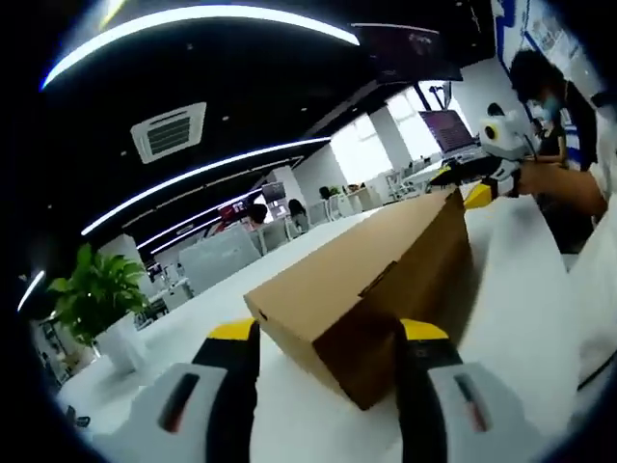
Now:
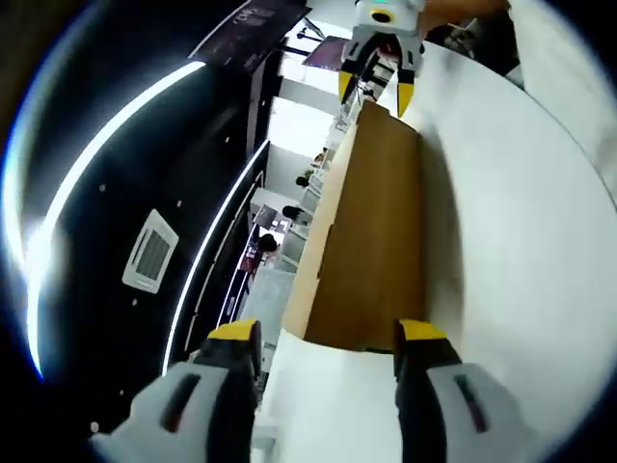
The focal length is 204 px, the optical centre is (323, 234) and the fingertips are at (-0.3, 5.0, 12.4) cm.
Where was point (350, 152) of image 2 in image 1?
[428, 222]
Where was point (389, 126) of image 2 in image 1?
[459, 221]
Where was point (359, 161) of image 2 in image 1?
[429, 233]
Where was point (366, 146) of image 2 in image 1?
[439, 226]
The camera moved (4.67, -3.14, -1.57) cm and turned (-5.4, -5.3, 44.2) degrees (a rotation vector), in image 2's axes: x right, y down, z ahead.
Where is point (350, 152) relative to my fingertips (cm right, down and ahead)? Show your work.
Match in image 1: (428, 222)
Lens distortion: too large to triangulate
Estimated depth: about 18.1 cm
Right of the camera: about 2.5 cm
Down from the camera: about -7.8 cm
From the fingertips = (right, down, depth) - fingertips = (2.5, -7.8, 18.1) - (-0.3, 5.0, 12.4) = (2.8, -12.8, 5.7) cm
Between the fingers? no
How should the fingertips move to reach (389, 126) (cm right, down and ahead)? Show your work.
Match in image 1: (459, 221)
Lens distortion: too large to triangulate
Estimated depth: about 22.9 cm
Right of the camera: about 8.7 cm
Down from the camera: about -14.1 cm
From the fingertips = (right, down, depth) - fingertips = (8.7, -14.1, 22.9) - (-0.3, 5.0, 12.4) = (9.0, -19.1, 10.5) cm
Between the fingers? no
